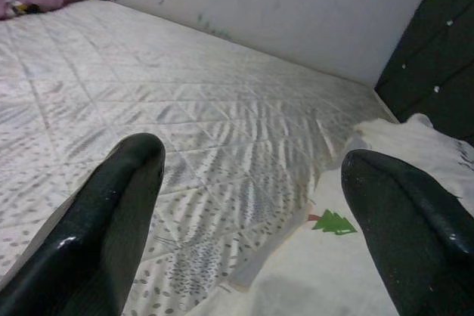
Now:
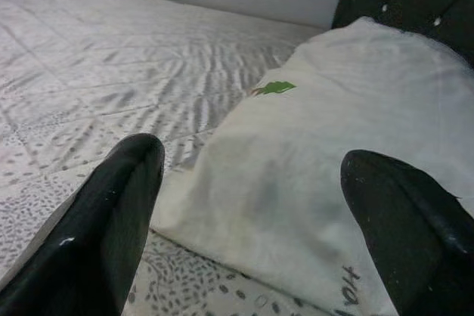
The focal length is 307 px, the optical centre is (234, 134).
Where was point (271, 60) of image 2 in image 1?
[314, 128]
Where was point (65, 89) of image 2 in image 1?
hidden
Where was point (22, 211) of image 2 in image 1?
out of view
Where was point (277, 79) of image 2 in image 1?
[335, 209]
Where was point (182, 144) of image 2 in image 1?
[228, 245]
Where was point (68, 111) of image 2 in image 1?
hidden
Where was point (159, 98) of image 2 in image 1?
[208, 177]
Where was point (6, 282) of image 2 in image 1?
on the gripper
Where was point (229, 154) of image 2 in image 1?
[283, 299]
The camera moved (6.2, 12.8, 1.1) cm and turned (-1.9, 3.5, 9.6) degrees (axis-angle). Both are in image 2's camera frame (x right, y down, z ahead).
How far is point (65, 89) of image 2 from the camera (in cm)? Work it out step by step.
Match in image 1: hidden, so can't triangulate
Depth ≈ 49.8 cm
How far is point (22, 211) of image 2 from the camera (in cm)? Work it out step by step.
Match in image 1: out of view, so can't triangulate
Depth ≈ 28.3 cm
